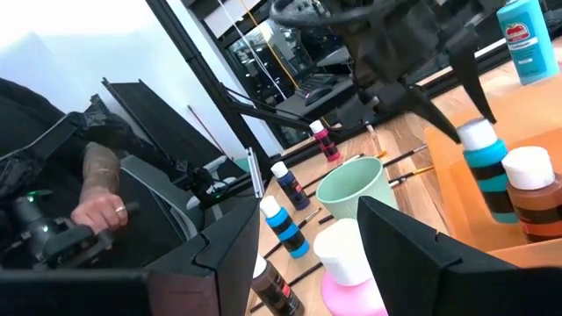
How far do the fingertips need to slide left or right to match up with the white cap located at (x=528, y=165)?
=> right: 16.6 cm
In 3D, how far are the fingertips from the sky-blue bottle located at (x=485, y=153)?
=> about 21.9 cm
Depth of the white cap located at (x=528, y=165) from the viewer?
=> about 20.8 cm
